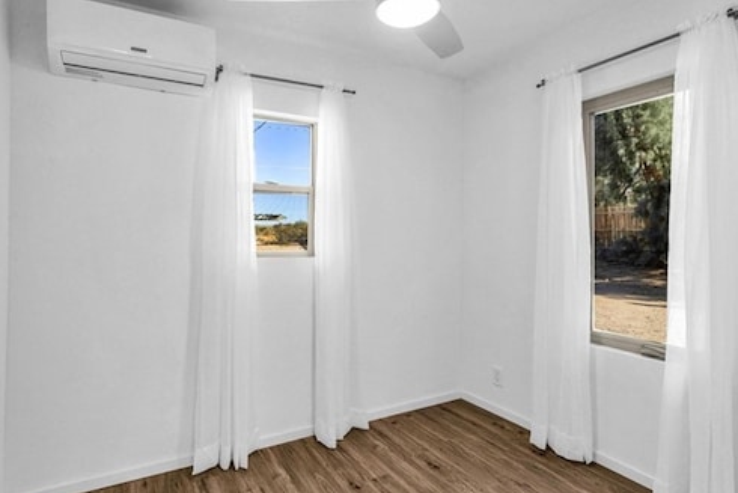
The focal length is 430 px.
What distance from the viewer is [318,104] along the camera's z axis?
2856mm

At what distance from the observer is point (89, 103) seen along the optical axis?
2.11 m

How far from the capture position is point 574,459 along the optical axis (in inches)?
105

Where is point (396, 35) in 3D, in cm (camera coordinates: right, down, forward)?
(16, -134, 275)

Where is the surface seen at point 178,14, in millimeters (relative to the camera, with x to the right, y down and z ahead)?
(-1107, -1340, 2378)

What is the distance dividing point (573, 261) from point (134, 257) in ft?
8.30

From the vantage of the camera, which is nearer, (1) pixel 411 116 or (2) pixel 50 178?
(2) pixel 50 178

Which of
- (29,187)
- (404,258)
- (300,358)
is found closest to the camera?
(29,187)

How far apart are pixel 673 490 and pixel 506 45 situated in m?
2.71

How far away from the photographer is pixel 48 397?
2.02m

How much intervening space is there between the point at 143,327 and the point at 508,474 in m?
2.22

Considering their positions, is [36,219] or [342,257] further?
[342,257]

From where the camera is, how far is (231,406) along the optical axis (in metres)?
2.43

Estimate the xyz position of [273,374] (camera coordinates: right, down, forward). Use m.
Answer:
(-0.63, 0.83, 2.72)

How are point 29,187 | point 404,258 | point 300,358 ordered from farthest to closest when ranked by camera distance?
point 404,258, point 300,358, point 29,187

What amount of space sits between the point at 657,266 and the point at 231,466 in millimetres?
2689

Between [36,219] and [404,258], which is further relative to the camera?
[404,258]

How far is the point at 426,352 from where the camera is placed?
11.3 feet

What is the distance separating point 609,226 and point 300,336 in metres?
2.05

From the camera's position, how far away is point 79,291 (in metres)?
2.10

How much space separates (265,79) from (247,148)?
49cm

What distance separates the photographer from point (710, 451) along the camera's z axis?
2067 millimetres

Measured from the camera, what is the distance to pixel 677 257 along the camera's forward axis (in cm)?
225
